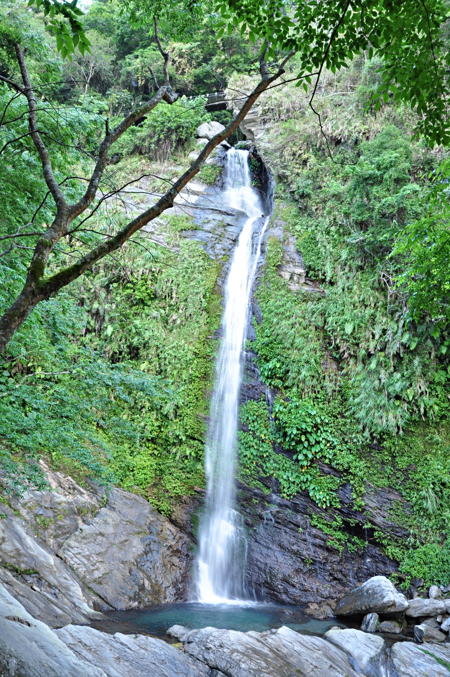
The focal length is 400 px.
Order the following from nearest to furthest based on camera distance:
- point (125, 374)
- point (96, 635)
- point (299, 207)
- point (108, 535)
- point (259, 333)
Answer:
point (96, 635) → point (125, 374) → point (108, 535) → point (259, 333) → point (299, 207)

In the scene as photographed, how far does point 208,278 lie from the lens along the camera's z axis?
1290 centimetres

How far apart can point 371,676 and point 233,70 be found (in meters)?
23.2

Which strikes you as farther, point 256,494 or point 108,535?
point 256,494

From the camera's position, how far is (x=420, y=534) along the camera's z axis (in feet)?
27.5

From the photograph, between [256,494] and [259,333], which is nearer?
[256,494]

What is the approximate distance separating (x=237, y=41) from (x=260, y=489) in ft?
68.5

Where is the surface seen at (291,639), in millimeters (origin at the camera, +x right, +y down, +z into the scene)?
(902, 4073, 5387)

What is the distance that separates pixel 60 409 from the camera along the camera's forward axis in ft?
18.9

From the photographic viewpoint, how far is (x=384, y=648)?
233 inches

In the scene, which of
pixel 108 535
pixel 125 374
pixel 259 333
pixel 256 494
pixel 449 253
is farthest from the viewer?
pixel 259 333

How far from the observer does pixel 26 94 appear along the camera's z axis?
3.42 metres

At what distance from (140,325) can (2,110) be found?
6.99 meters

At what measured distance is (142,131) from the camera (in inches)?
718

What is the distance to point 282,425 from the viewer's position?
31.4 ft

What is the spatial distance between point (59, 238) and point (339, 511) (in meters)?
8.22

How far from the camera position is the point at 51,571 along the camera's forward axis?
623 cm

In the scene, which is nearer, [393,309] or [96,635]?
[96,635]

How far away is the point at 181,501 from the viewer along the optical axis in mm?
9484

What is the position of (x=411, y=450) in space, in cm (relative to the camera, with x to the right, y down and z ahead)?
(424, 254, 905)

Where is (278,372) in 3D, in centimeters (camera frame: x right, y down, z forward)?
(137, 89, 1027)

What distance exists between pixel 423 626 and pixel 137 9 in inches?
398

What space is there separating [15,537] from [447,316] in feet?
23.5
